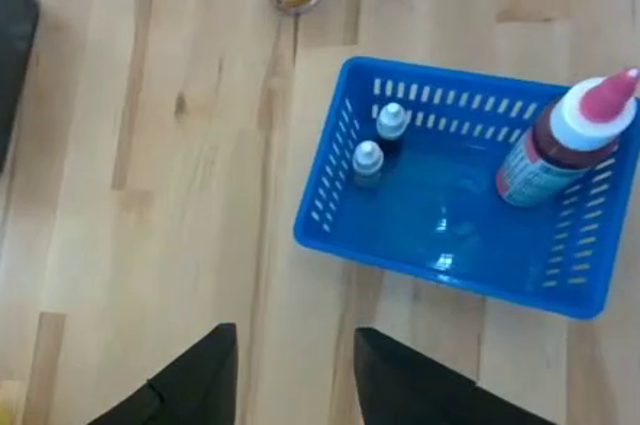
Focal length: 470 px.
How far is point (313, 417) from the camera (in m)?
0.297
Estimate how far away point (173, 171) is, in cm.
34.6
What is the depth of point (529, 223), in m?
0.281
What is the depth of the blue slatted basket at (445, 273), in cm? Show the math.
True size: about 15.4 cm
Edges: (318, 140), (625, 213)
Size in pixels = sqrt((625 - 318)^2 + (213 - 140)^2) = 316 px
Distance from the camera = focal length * true size / size in pixels = 470 * 15.4 / 316 = 22.9 cm
